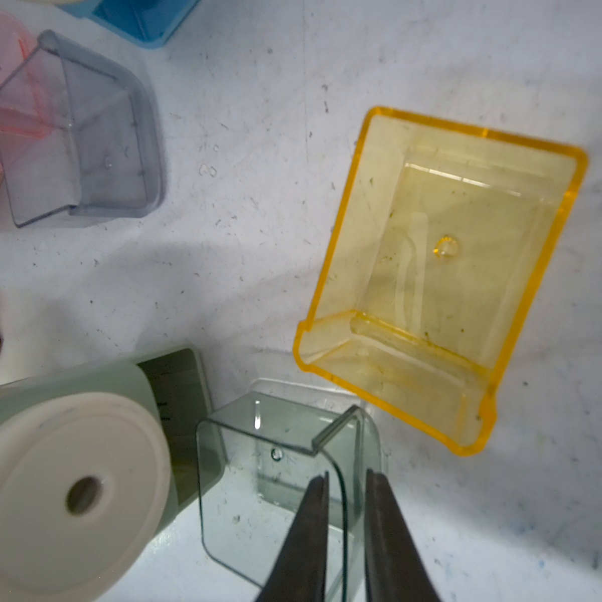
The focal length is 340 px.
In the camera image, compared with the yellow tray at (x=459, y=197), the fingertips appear lower.
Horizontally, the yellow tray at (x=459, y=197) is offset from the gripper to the right.
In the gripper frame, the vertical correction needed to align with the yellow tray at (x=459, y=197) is 0.070m up.
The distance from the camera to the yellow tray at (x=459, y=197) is 0.095m.
